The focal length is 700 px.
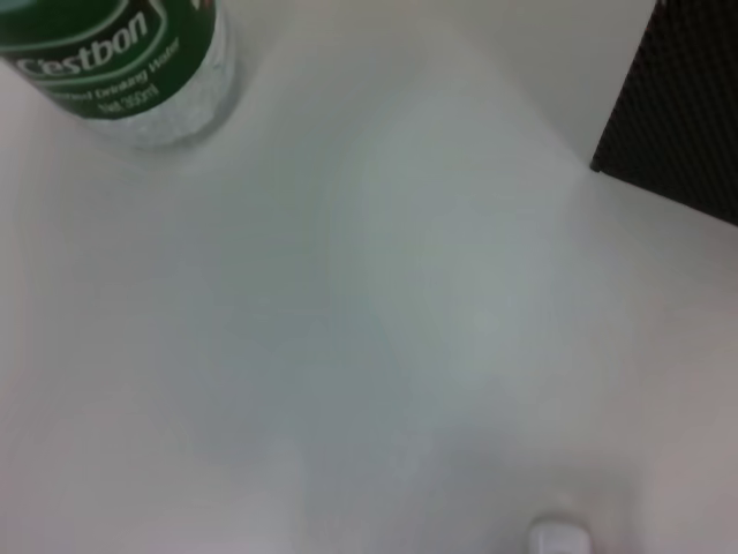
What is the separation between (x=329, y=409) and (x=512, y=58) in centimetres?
12.1

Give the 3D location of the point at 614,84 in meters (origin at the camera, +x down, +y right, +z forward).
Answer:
(-0.058, 0.071, 0.212)

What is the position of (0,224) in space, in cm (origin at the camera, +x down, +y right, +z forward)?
(-1.8, -12.3, 23.2)

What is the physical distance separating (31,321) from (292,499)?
10.1 centimetres

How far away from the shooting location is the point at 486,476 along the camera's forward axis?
19.2 cm

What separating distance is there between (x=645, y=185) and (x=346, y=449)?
4.47 inches

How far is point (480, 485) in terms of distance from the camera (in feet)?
0.630

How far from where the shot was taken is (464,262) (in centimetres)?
20.6

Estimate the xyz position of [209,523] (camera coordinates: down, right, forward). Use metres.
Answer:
(0.070, -0.048, 0.200)

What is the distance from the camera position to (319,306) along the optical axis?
210 mm

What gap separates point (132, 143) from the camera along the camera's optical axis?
8.48 inches

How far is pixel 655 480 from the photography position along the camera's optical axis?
18.6 cm

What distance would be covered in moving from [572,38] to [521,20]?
0.055 ft

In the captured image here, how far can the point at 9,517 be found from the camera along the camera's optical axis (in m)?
0.209

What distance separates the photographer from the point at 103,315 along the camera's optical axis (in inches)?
8.63

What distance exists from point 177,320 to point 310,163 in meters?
0.064

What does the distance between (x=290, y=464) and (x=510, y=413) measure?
6.4 centimetres

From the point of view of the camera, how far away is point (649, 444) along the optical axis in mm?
188
